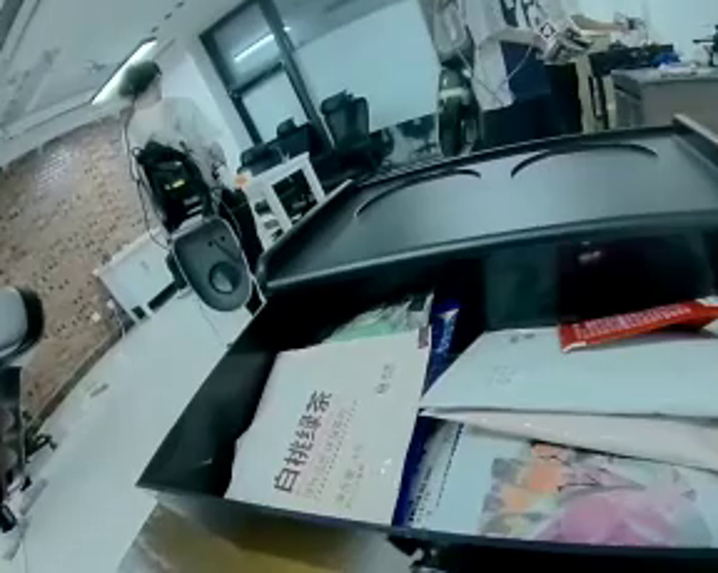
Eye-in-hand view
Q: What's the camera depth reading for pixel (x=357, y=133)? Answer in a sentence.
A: The distance between the camera and pixel (x=357, y=133) comes out to 3.52 m.
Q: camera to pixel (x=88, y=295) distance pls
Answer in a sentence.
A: The picture puts pixel (x=88, y=295) at a depth of 4.29 m.
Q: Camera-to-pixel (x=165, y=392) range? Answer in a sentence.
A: The range from the camera to pixel (x=165, y=392) is 2.34 m.
